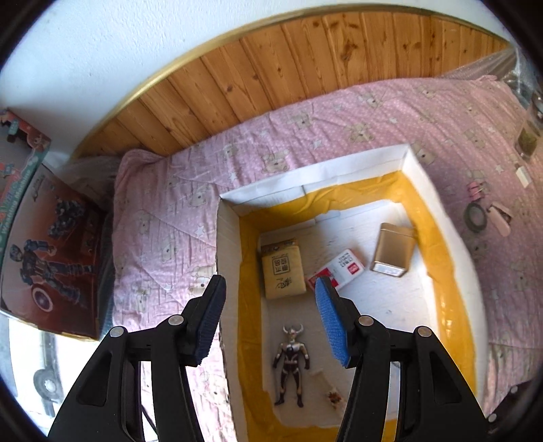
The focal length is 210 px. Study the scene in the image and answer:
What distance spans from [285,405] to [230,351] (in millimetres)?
144

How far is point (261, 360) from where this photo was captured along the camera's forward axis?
0.215 meters

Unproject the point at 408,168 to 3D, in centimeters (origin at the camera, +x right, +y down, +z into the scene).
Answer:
(15.7, -6.4, 19.1)

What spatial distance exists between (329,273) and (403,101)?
0.426m

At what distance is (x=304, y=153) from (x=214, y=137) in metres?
0.260

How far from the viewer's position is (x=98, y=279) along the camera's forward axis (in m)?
0.454

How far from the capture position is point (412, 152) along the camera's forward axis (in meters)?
0.170

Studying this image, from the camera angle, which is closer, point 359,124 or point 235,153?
point 359,124

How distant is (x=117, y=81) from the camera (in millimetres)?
307

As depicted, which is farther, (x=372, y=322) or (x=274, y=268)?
(x=274, y=268)

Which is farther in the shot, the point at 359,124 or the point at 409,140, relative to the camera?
the point at 359,124

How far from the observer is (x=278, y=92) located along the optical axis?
432mm

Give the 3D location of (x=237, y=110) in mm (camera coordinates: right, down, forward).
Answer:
(-79, -287, 464)

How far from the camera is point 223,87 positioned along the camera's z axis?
400 mm

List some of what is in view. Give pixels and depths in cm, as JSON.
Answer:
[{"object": "soft cream tissue pack", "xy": [283, 272], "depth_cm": 26.4}, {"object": "red-and-white flat carton", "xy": [341, 270], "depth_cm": 25.0}, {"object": "quilted pink blanket", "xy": [163, 224], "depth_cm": 42.8}, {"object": "container", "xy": [227, 245], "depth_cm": 22.0}, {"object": "gold metal tin", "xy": [392, 250], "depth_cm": 21.0}]

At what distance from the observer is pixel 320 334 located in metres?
0.237

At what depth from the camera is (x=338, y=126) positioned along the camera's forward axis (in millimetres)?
374

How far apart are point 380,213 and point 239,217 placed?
200mm
